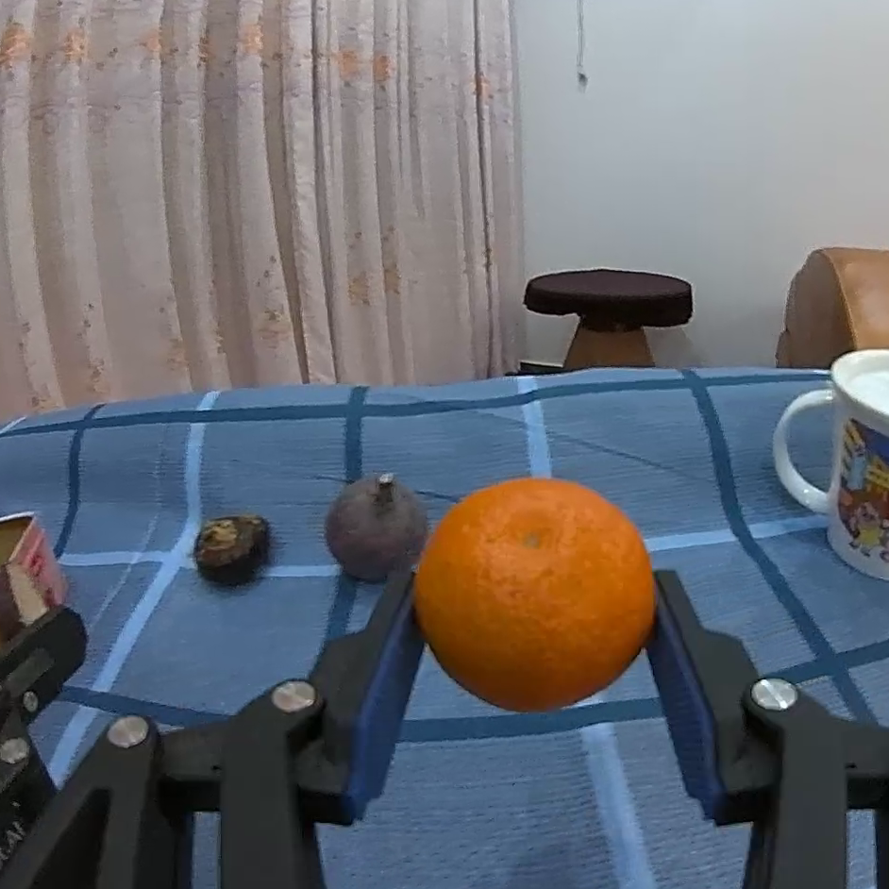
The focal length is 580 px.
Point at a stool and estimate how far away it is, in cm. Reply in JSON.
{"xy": [609, 318], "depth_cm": 197.4}
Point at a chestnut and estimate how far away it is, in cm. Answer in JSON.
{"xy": [235, 546], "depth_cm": 26.2}
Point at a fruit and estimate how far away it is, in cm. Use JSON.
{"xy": [377, 529], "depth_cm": 25.6}
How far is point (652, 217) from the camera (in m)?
2.29
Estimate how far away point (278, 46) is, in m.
1.11
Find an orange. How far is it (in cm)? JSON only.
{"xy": [534, 591], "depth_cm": 9.3}
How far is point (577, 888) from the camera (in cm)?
13.0
